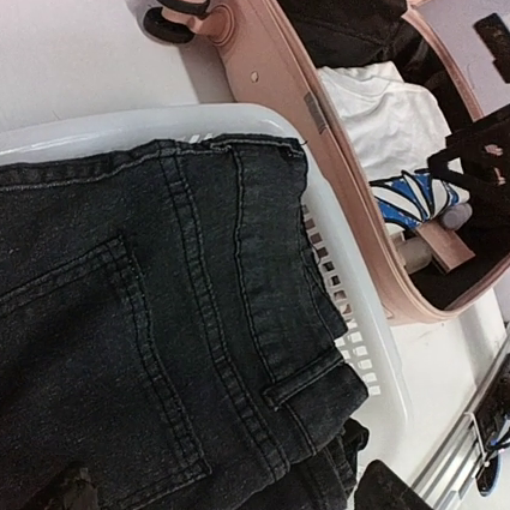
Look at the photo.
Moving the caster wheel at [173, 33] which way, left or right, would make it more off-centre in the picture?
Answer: left
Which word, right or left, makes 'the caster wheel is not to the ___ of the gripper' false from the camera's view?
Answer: left
